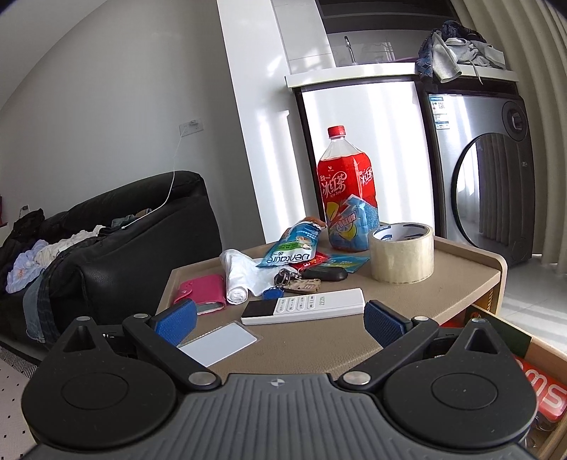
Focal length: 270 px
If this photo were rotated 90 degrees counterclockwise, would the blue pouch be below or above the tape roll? Below
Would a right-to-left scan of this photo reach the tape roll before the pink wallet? Yes
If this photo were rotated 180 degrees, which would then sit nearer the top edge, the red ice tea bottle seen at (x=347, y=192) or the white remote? The white remote
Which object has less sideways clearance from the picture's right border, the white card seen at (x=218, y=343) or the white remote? The white remote
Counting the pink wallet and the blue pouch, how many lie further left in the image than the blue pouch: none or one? One
